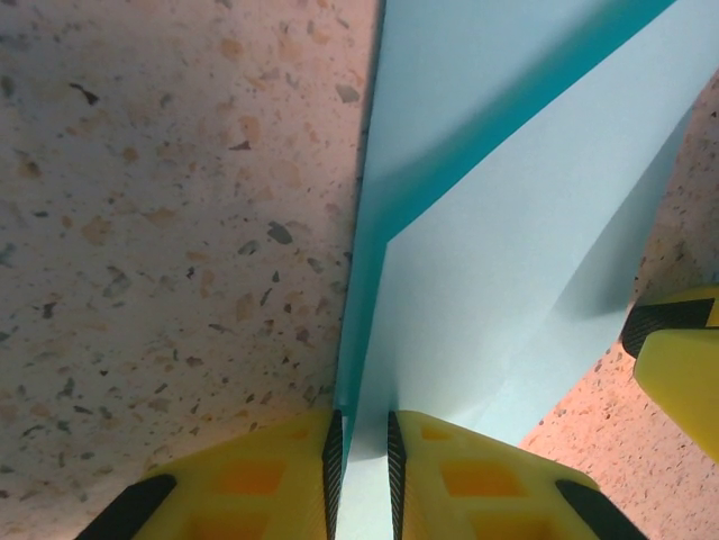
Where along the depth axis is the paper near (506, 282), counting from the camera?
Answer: 10 centimeters
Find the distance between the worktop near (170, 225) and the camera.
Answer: 7 centimeters
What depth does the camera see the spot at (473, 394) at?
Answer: 11 centimeters
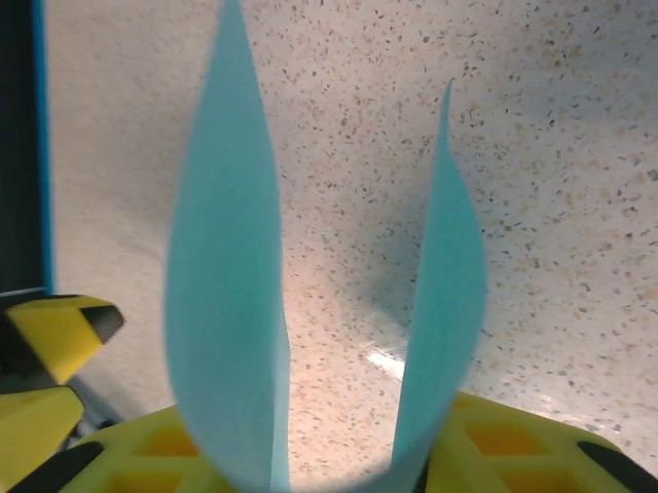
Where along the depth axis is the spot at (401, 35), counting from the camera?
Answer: 21 centimeters
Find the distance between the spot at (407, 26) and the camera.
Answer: 21 centimeters
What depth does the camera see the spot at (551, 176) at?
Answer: 18 centimeters
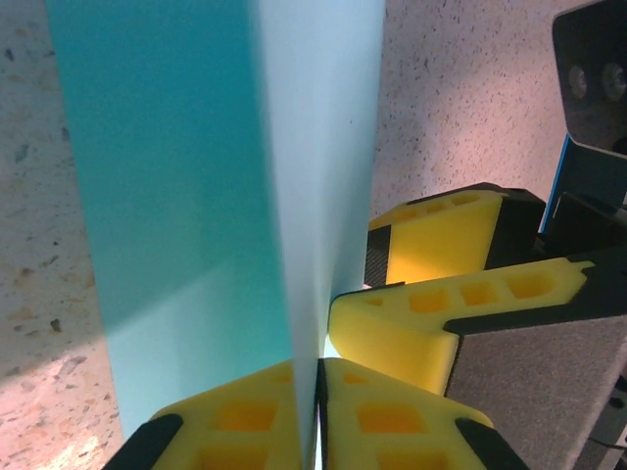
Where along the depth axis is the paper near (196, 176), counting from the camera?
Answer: 7 centimeters
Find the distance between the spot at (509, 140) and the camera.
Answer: 30 centimeters
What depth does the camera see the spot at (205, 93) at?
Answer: 7 centimeters
